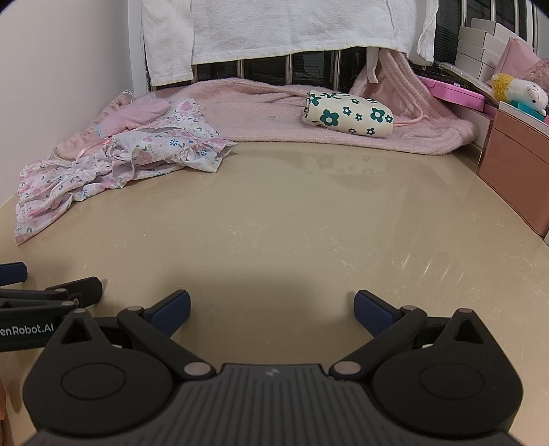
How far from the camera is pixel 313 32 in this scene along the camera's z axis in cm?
45.3

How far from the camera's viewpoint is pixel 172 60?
0.50 m

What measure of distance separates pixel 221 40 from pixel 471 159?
0.63m

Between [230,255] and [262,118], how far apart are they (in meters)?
0.35

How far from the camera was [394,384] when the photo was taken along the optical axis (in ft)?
0.15

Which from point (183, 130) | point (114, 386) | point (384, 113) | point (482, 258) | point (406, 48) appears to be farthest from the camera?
point (406, 48)

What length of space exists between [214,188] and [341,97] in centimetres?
27.3

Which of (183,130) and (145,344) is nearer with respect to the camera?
(145,344)

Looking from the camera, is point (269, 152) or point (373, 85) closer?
point (269, 152)

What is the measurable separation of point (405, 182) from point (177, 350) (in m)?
0.32

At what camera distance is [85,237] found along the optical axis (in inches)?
8.28

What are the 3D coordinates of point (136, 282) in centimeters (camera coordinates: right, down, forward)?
(-10.2, 3.7, 17.1)

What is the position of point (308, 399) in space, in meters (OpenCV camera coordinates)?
(0.008, 0.035, 0.045)

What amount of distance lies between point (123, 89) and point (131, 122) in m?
0.38

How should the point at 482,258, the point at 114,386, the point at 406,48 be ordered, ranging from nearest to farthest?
the point at 114,386
the point at 482,258
the point at 406,48

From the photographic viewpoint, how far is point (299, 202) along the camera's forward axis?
25.3 cm

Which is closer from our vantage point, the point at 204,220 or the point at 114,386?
the point at 114,386

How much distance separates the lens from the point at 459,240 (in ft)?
0.68

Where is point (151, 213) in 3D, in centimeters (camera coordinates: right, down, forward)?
(-12.3, -2.1, 24.1)

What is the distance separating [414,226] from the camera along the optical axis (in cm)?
22.5

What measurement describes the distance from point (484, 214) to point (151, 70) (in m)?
0.75

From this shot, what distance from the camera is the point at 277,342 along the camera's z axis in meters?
0.14

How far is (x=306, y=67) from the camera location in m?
0.59
